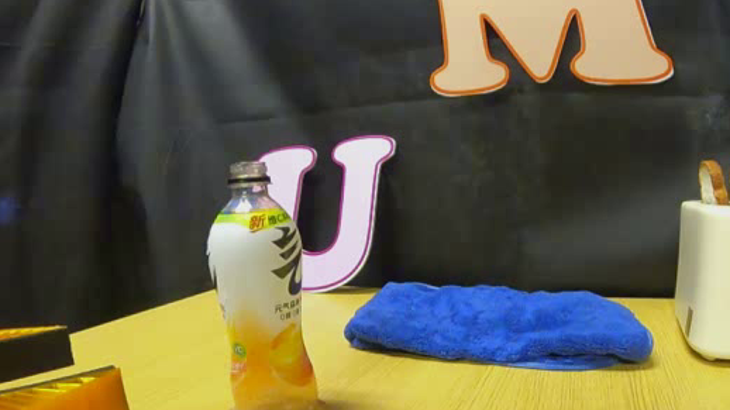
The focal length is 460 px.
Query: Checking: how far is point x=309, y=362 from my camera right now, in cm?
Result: roughly 31.5 centimeters
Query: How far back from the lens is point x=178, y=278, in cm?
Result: roughly 106.1 centimeters
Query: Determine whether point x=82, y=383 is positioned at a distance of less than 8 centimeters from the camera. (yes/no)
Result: no
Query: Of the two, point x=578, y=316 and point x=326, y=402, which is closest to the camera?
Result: point x=326, y=402
